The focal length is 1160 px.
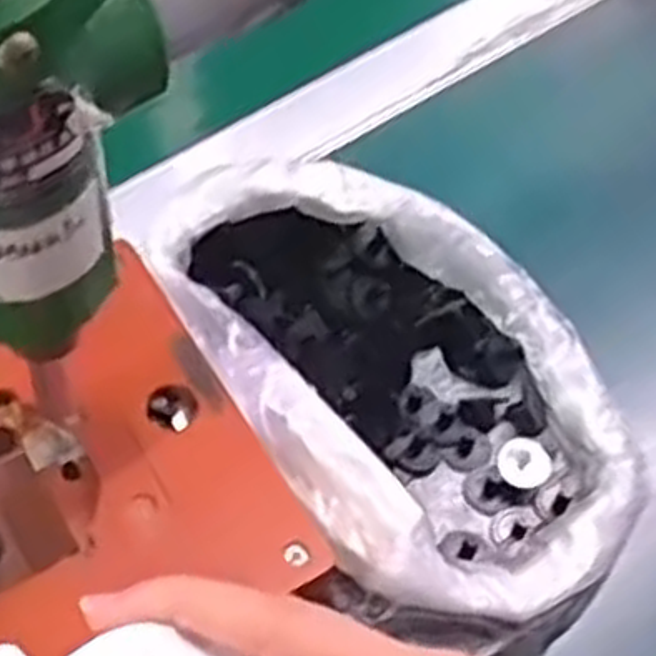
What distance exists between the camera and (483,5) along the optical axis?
63.8 cm

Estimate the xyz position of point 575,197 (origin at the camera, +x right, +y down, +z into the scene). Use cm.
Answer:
(11.6, -6.2, 55.7)

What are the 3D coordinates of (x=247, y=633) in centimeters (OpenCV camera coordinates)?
(-1.9, 7.1, 26.9)

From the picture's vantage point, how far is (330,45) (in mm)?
1189

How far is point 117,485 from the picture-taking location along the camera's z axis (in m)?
0.375

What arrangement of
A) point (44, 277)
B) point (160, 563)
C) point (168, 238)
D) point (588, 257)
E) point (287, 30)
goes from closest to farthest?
point (44, 277), point (160, 563), point (168, 238), point (588, 257), point (287, 30)

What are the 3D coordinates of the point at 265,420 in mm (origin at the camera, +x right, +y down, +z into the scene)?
(-22, 33, 408)

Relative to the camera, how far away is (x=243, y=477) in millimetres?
377

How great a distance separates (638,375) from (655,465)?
0.146 feet

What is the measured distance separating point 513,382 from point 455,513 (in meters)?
0.061

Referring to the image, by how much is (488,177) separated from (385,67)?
10.4 centimetres

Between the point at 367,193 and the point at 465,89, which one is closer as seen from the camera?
the point at 367,193

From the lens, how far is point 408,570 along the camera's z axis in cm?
38.4

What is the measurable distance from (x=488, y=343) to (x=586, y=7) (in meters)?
0.234

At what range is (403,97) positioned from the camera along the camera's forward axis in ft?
1.901

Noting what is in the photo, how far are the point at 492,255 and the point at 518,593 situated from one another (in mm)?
146

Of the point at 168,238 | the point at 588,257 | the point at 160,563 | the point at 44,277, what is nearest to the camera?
the point at 44,277

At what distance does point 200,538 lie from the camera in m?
0.367

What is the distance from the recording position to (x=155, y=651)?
26.3cm

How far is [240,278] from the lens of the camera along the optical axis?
18.58 inches

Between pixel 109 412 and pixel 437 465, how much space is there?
0.142 metres

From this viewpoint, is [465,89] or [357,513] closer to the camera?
[357,513]

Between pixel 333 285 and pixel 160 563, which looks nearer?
pixel 160 563
